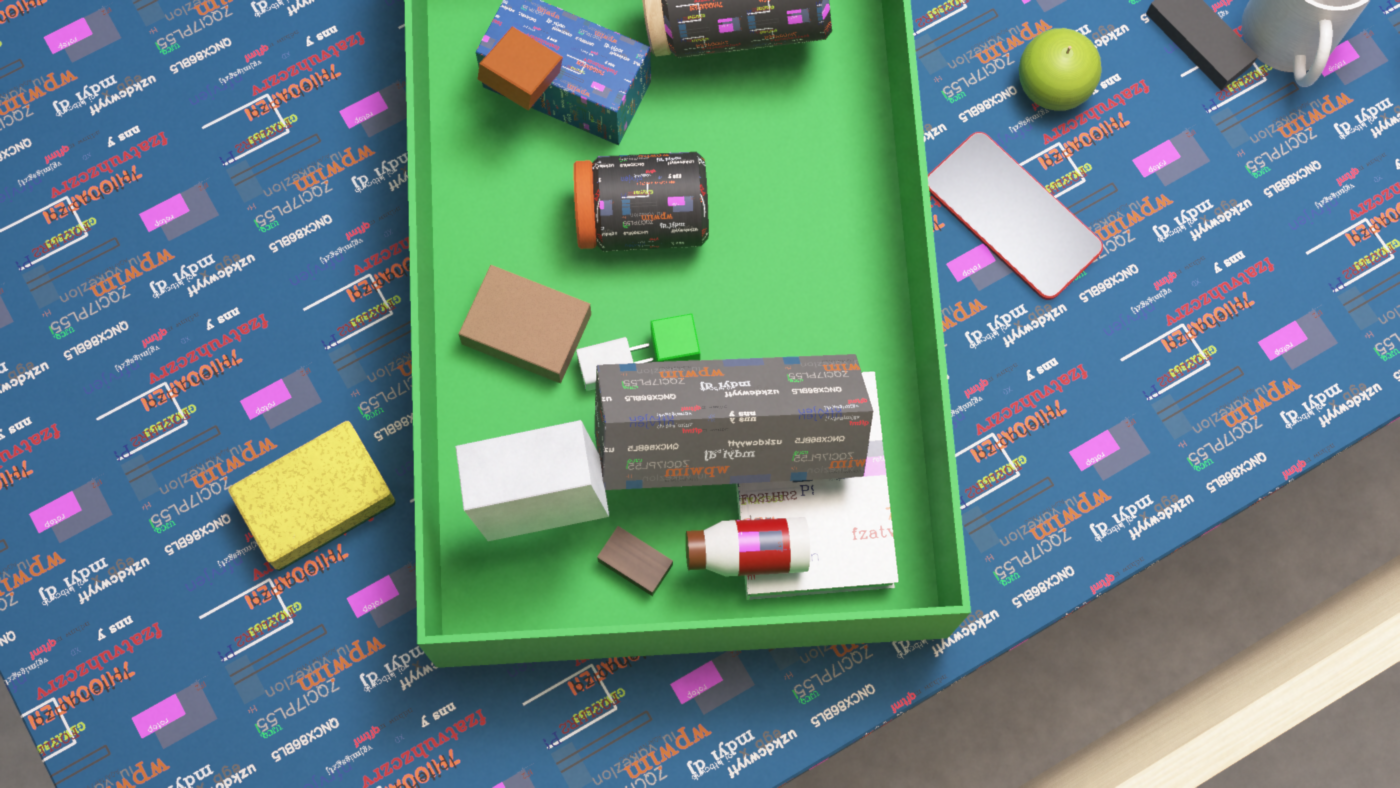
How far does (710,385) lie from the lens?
1.463 meters

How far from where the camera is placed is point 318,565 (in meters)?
1.535

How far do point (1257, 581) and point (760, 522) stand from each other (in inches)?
40.26

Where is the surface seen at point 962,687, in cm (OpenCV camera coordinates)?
(30.4, 34.0, 225.4)

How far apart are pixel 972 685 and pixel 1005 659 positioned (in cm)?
5.0

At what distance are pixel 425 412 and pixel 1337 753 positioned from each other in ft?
4.175

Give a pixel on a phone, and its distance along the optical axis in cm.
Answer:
[1014, 215], 161.7 cm

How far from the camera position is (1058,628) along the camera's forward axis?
2.274 meters

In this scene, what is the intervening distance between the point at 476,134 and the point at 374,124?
0.285 feet

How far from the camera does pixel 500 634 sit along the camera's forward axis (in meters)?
1.402

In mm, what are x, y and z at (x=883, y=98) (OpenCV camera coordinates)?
(155, -250, 1651)

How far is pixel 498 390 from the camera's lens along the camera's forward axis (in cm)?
157.4

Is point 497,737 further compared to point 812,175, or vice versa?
point 812,175

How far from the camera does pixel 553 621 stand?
152.3 cm

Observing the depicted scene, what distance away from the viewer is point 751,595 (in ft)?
5.001

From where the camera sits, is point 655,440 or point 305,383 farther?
point 305,383

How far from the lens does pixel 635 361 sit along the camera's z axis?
5.193ft

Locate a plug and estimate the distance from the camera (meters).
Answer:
(605, 355), 1.558 meters

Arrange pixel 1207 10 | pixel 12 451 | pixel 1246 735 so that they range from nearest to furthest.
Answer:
pixel 1246 735, pixel 12 451, pixel 1207 10
